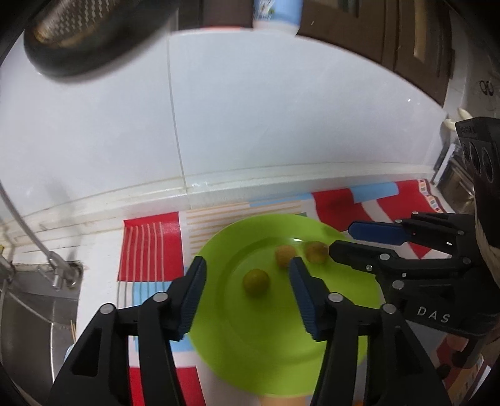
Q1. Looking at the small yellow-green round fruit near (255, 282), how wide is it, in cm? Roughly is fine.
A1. approximately 3 cm

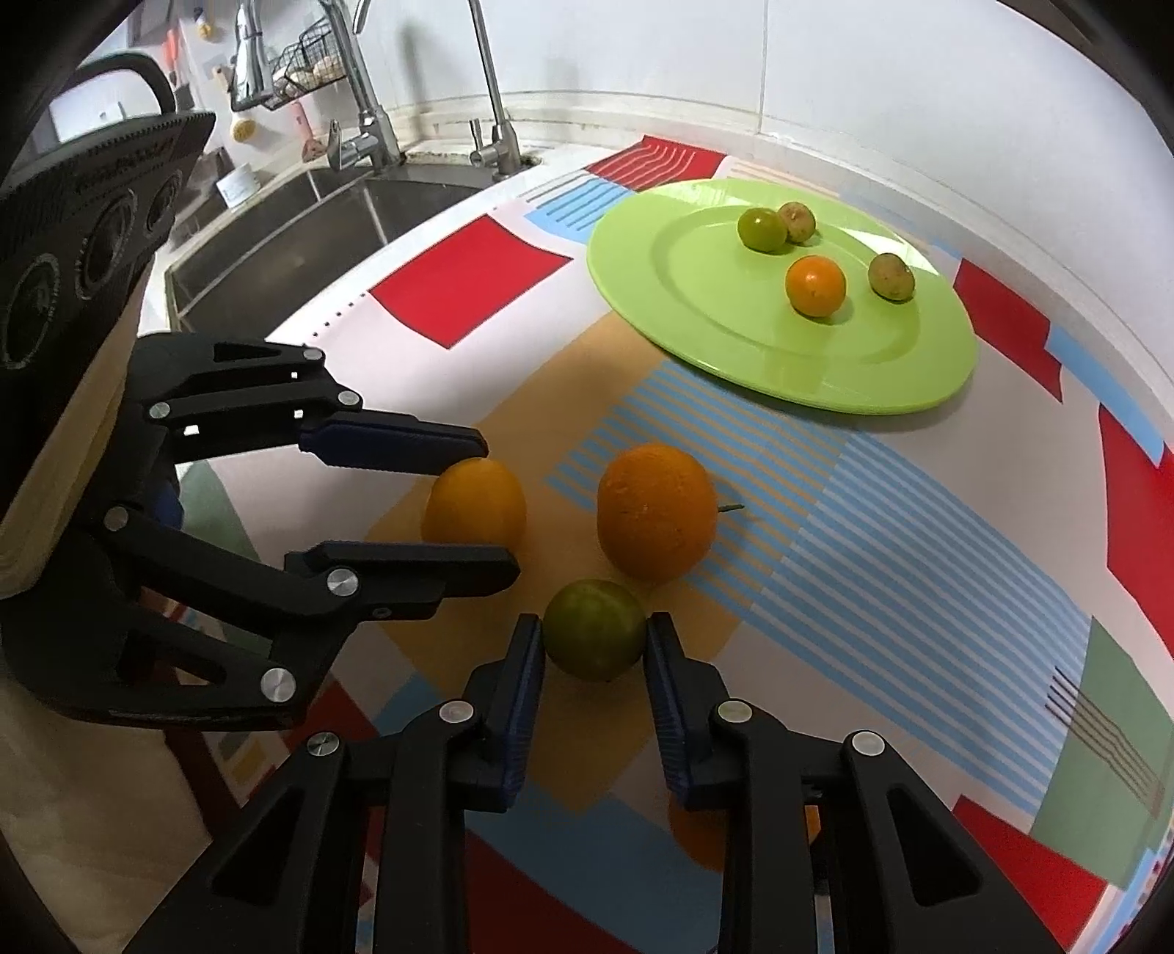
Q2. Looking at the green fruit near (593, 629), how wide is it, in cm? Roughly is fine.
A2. approximately 3 cm

